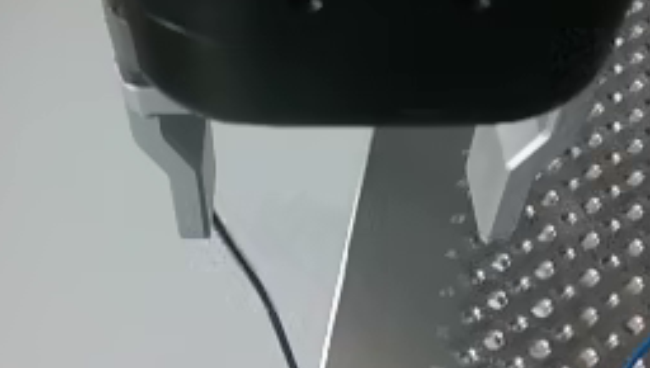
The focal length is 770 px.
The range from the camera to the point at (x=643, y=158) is 0.406 metres.
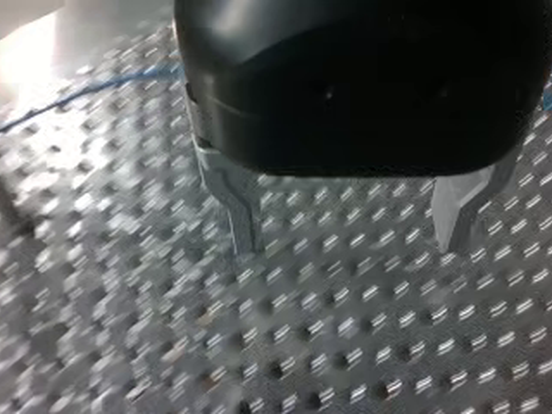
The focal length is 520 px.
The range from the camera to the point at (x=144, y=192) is 0.264 metres.
